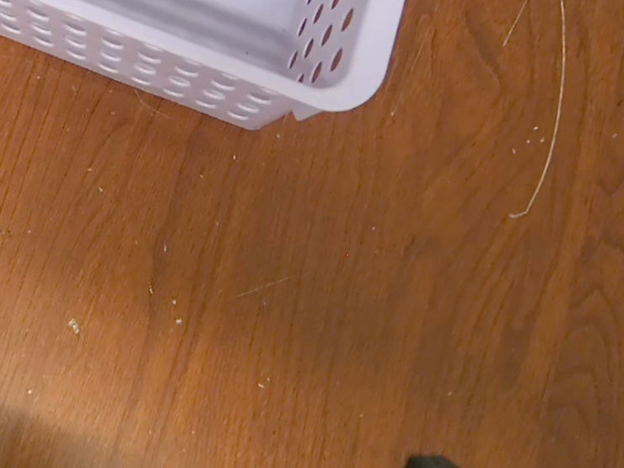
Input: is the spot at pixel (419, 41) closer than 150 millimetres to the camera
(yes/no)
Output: No
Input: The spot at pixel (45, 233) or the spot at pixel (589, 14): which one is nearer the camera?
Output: I'd say the spot at pixel (45, 233).
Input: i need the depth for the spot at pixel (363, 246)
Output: Depth: 282 millimetres.
